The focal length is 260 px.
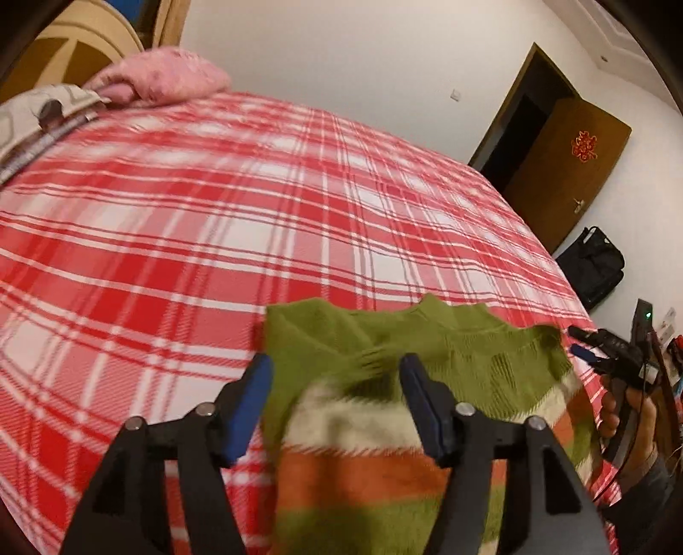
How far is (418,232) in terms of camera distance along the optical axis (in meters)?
0.385

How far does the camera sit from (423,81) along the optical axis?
1.338 metres

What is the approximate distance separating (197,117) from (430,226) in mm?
561

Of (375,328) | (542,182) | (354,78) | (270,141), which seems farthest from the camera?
(542,182)

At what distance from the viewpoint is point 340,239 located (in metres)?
0.291

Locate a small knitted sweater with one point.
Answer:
[383, 384]

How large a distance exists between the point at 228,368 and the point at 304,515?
4.07 inches

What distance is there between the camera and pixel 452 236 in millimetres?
414

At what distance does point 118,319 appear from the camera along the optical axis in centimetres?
14.3

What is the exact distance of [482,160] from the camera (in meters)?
3.170

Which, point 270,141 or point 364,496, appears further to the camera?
point 270,141

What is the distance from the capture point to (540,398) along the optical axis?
210mm

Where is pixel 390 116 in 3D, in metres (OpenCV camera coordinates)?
(0.409, -1.263, 1.546)

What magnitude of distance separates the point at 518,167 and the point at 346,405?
3104 millimetres

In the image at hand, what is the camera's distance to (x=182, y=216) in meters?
0.227

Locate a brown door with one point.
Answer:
[567,171]

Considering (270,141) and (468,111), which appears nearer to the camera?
(270,141)

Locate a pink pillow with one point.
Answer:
(162,77)

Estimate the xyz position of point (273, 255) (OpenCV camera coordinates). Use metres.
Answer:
(-0.056, -0.033, 0.236)

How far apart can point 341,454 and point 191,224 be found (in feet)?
0.772

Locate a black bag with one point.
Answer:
[593, 265]

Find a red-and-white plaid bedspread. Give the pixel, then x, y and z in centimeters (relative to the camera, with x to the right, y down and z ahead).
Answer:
[213, 214], at (-12.5, -8.0, 24.3)
